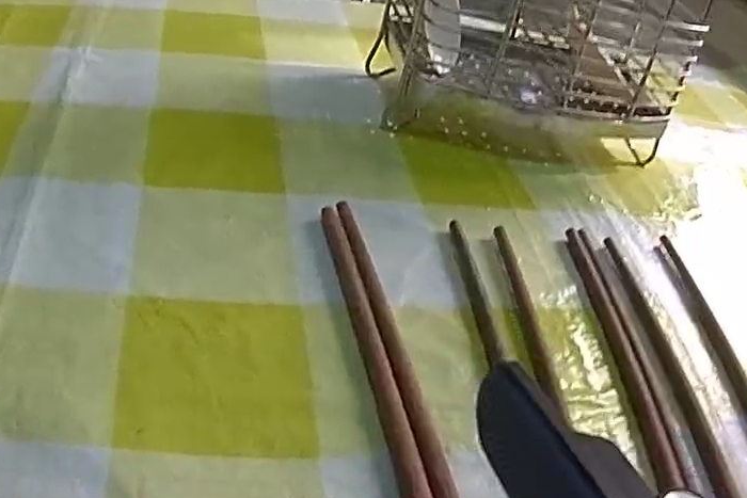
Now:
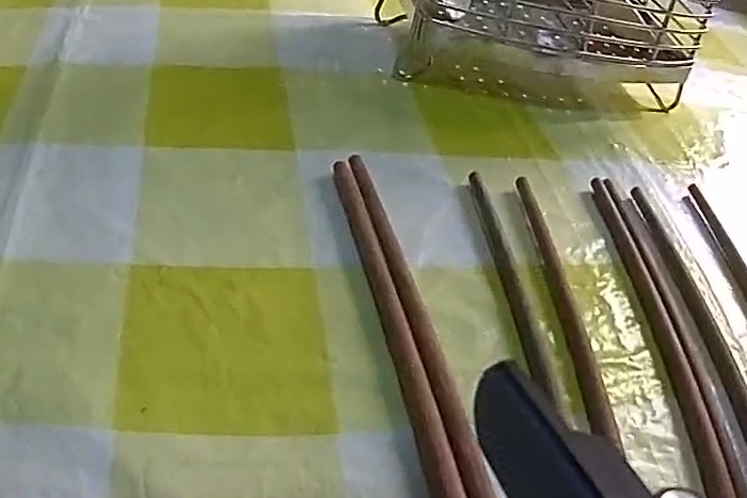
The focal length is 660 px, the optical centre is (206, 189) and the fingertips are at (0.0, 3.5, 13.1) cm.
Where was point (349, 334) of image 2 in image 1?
[333, 366]
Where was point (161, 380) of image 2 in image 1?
[155, 402]
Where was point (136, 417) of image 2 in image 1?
[131, 437]
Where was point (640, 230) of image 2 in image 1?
[612, 278]
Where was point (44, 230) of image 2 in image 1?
[45, 260]
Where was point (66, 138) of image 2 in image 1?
[68, 173]
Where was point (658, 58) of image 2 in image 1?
[636, 114]
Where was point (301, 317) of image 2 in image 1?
[288, 349]
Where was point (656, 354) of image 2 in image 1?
[623, 393]
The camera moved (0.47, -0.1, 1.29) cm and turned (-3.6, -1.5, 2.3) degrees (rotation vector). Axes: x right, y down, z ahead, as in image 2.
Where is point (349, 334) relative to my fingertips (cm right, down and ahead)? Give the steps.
Match in image 1: (333, 366)
Lens distortion: too large to triangulate
Depth by eye ≈ 18.1 cm
Right of the camera ≈ 4.1 cm
Down from the camera ≈ 4.1 cm
From the fingertips = (right, down, depth) − fingertips = (4.1, 4.1, 18.1) − (0.0, 3.5, 13.1) = (4.1, 0.6, 5.0) cm
Between the fingers? no
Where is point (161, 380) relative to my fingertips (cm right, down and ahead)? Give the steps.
Match in image 1: (155, 402)
Lens distortion: too large to triangulate
Depth by eye ≈ 16.8 cm
Right of the camera = (x − centre x) × depth ÷ focal length = (161 − 206) × 16.8 ÷ 660 = -1.1 cm
Down from the camera = (y − centre y) × depth ÷ focal length = (380 − 189) × 16.8 ÷ 660 = 4.9 cm
From the fingertips = (right, down, depth) − fingertips = (-1.1, 4.9, 16.8) − (0.0, 3.5, 13.1) = (-1.1, 1.4, 3.7) cm
Between the fingers? no
